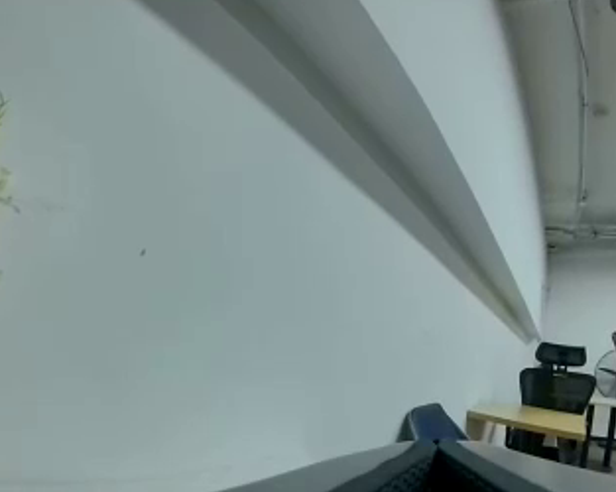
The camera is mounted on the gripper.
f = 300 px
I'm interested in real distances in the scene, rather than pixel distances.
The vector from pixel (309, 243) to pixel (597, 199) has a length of 412.5 cm.
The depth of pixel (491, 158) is 97.0 cm.
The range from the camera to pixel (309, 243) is 59.1 cm.
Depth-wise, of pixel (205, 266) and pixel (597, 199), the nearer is pixel (205, 266).
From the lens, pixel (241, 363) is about 47.5 cm away.
